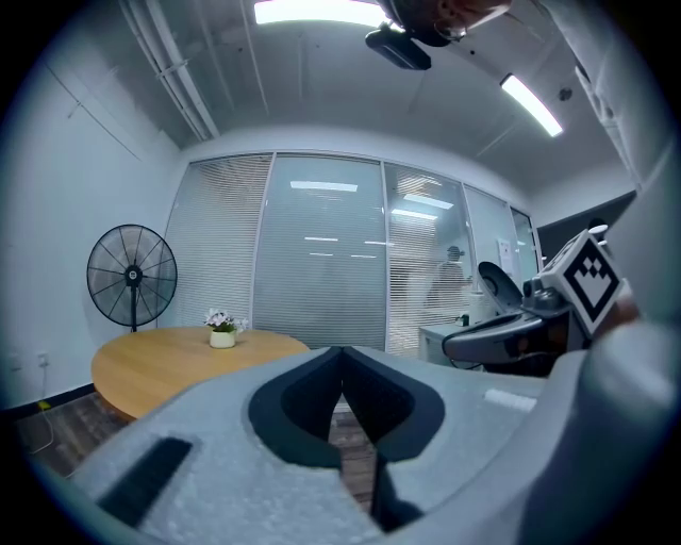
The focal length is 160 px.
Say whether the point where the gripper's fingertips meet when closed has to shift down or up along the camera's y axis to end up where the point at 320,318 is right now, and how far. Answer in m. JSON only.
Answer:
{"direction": "down", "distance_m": 0.343}

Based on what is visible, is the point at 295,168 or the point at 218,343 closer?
the point at 218,343

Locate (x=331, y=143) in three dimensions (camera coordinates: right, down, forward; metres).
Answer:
(-0.100, -1.365, 1.484)

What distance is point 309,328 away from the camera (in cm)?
120.6

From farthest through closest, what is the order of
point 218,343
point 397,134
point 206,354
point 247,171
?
point 397,134, point 247,171, point 218,343, point 206,354

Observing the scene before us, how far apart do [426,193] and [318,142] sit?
129.2cm

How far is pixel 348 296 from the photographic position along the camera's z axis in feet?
4.193

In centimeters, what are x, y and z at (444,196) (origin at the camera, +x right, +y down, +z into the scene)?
(119.3, -83.4, 157.4)

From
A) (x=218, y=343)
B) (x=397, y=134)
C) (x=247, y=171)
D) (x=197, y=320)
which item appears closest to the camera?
(x=218, y=343)

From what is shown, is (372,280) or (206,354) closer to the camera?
(206,354)

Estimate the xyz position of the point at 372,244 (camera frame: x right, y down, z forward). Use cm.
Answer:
(28.0, -21.2, 136.8)

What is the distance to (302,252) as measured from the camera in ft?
4.192

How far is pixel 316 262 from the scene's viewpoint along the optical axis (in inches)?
50.49

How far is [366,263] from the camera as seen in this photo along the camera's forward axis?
1336 millimetres

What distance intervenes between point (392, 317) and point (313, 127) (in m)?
2.198

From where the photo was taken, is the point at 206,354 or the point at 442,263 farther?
the point at 442,263

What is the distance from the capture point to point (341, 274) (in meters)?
1.295

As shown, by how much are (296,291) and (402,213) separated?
120.9cm

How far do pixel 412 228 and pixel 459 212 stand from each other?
760mm

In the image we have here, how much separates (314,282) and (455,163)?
242.8 cm

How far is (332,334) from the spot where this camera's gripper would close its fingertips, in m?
1.212

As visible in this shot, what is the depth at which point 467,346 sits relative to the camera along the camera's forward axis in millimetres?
120

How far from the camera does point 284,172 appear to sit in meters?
1.366

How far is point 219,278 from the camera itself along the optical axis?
1.167 metres

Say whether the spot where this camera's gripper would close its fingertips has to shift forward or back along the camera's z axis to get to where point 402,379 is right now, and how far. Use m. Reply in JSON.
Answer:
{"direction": "back", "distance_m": 0.054}

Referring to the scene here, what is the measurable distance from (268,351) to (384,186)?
1.643 m

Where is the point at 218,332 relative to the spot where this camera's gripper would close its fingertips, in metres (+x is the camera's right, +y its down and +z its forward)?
(-0.597, 0.257, 0.527)
